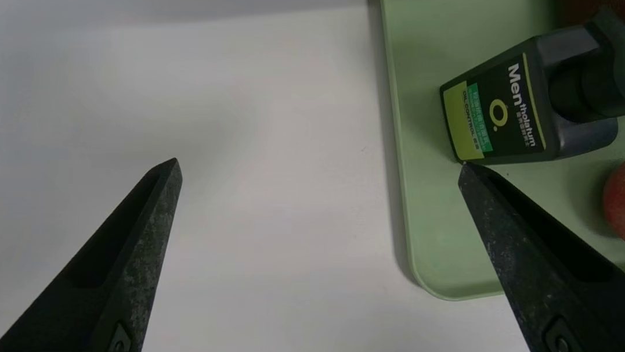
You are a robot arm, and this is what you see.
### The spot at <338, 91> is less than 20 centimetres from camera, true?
nope

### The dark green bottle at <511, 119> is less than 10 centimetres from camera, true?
nope

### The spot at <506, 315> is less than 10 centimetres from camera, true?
nope

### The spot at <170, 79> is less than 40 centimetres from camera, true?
yep

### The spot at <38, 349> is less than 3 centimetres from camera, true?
nope

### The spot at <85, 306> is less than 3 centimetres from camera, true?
nope

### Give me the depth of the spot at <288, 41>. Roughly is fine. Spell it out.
twenty-eight centimetres

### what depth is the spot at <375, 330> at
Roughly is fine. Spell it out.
twenty-eight centimetres

